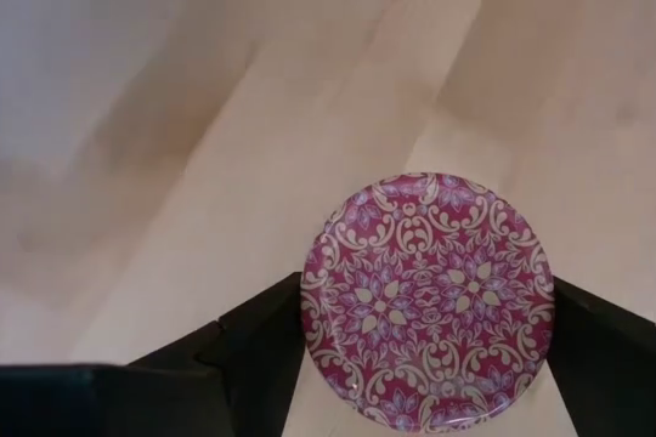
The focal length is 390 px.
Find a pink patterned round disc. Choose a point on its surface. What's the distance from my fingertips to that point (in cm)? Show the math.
Where the fingertips would meet: at (421, 291), depth ≈ 11.0 cm
Pink patterned round disc: at (428, 287), depth ≈ 9.2 cm
Ahead = object depth - fingertip depth = 9.2 - 11.0 = -1.8 cm
Right of the fingertips ≈ 0.0 cm
Down from the fingertips ≈ -0.4 cm
Distance = sqrt(ahead^2 + right^2 + down^2) = sqrt((-1.8)^2 + 0.0^2 + (-0.4)^2) = 1.8 cm
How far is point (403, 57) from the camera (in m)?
0.206
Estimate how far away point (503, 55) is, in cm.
21.2
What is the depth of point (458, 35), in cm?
21.3
